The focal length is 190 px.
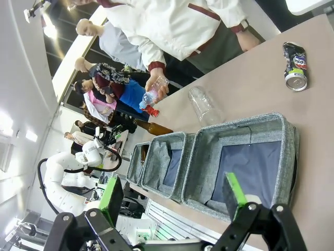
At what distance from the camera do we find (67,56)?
5012 millimetres

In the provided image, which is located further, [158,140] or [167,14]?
[158,140]

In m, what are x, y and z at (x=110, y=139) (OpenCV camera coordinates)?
(-0.402, 0.074, 1.295)

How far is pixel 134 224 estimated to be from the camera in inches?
38.62

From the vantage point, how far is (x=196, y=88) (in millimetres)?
758

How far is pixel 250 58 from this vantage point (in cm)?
57.5

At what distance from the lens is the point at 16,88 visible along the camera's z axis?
2.470 metres

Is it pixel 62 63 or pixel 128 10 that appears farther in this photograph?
pixel 62 63

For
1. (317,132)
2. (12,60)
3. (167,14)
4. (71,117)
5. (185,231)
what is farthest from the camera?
(71,117)

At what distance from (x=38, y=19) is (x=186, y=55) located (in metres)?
3.177

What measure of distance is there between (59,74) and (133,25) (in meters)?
5.324

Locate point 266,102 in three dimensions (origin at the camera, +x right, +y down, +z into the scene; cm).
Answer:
(26.8, -7.2, 46.2)

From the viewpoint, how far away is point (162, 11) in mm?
657

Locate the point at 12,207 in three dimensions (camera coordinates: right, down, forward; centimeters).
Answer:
(-345.1, 172.5, 294.0)

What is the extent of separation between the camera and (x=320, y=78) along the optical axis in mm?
320

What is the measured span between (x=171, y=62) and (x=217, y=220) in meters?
1.531

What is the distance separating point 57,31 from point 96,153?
535.2 centimetres

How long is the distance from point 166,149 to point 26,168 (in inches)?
180.91

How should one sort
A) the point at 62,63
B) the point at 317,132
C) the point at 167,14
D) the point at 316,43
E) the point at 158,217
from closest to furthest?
the point at 317,132, the point at 316,43, the point at 167,14, the point at 158,217, the point at 62,63

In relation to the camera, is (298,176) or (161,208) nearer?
(298,176)

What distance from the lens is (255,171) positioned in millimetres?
412

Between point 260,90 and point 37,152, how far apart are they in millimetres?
5551

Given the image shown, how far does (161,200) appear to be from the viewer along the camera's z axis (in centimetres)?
77.2
